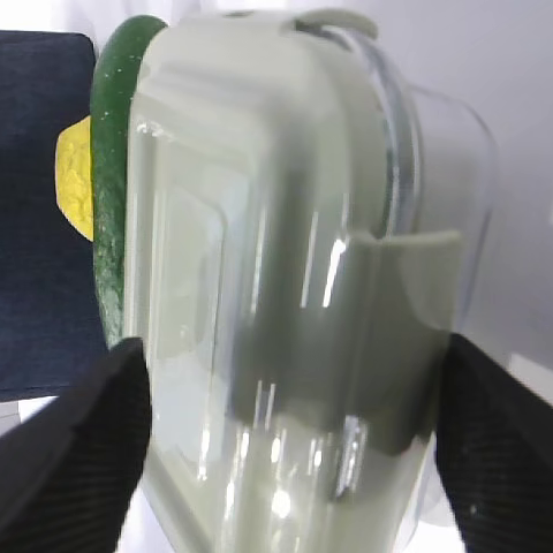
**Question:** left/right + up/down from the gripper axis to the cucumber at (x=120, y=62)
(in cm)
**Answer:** You'd move 7cm left and 5cm up.

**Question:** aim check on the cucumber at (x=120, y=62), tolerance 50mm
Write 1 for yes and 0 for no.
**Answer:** 0

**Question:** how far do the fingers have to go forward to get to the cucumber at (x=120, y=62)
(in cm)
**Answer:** 15cm from the fingertips.

